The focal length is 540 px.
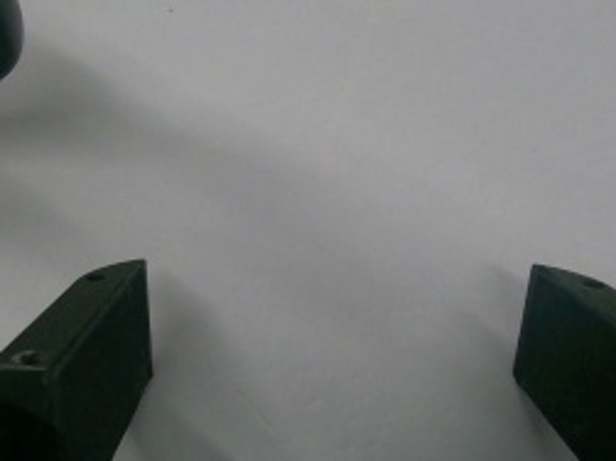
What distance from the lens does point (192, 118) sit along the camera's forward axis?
13.5 cm

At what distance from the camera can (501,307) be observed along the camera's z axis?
0.363ft

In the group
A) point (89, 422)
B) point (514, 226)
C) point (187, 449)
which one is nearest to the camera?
point (89, 422)

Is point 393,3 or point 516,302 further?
point 393,3

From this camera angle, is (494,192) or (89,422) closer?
(89,422)

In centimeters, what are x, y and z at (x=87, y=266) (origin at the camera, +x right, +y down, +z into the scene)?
(-4.7, 0.8, 11.2)

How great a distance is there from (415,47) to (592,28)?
2.10 inches

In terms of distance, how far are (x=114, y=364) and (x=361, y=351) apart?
1.97 inches

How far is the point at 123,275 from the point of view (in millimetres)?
79

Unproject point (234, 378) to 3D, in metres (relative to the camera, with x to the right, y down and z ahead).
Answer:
(-0.014, 0.028, 0.100)

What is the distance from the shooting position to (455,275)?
114 millimetres

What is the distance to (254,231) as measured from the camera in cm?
11.8

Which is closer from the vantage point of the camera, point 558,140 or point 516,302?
point 516,302

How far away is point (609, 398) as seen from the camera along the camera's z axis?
2.73 inches

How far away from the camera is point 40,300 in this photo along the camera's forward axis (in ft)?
0.35

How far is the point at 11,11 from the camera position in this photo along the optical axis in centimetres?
9.3

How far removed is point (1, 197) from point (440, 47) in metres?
0.12

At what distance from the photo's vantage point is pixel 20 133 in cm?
13.1

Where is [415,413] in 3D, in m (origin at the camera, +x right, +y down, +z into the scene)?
(0.020, 0.034, 0.098)

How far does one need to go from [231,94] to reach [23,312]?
0.242 ft

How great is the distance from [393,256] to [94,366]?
0.227 feet

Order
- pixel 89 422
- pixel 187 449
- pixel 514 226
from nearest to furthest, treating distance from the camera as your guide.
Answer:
1. pixel 89 422
2. pixel 187 449
3. pixel 514 226

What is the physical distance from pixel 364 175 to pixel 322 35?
0.05m
